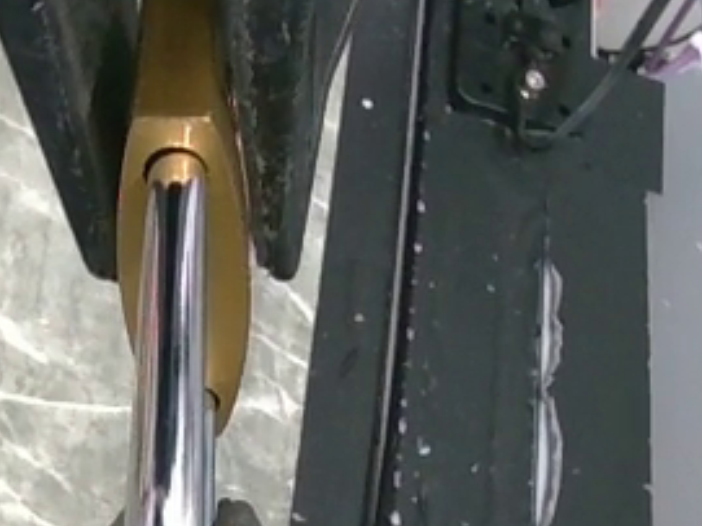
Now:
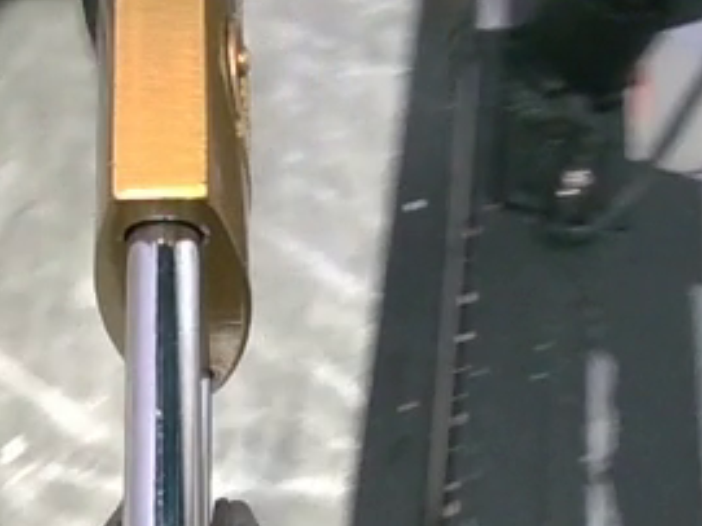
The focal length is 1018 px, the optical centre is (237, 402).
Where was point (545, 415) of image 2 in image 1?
[495, 329]
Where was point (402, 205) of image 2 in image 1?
[351, 105]
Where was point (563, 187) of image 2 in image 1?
[524, 88]
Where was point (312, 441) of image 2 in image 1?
[266, 357]
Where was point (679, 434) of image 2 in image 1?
[624, 346]
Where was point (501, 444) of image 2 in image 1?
[452, 358]
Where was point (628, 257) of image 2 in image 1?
[581, 163]
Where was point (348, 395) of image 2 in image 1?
[301, 309]
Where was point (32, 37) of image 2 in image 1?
out of view
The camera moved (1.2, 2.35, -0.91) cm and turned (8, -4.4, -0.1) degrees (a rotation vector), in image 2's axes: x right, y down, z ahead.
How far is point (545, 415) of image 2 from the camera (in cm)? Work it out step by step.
Match in image 1: (495, 329)
Lens distortion: small
With the camera's turn undone = (495, 329) rotated by (-8, 4.4, 0.1) degrees = (580, 472)
Parallax in y = 472 - 415 = 57 px
Pixels from centre = 472 - 402 = 70 px
Depth = (focal length · move down - pixels from centre · move ahead) / parallax = (1018 · 2.35 - 70 · (-0.91)) / 57 = (2392.3 - (-63.7)) / 57 = 2456 / 57 = 43.1 cm
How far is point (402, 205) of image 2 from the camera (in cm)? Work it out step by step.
Match in image 1: (351, 105)
Lens distortion: small
With the camera's turn undone = (351, 105) rotated by (-8, 4.4, 0.1) degrees = (427, 252)
Parallax in y = 252 - 205 = 47 px
Pixels from centre = 252 - 402 = -150 px
Depth = (focal length · move down - pixels from centre · move ahead) / parallax = (1018 · 2.35 - (-150) · (-0.91)) / 47 = (2392.3 - 136.5) / 47 = 2255.8 / 47 = 48.0 cm
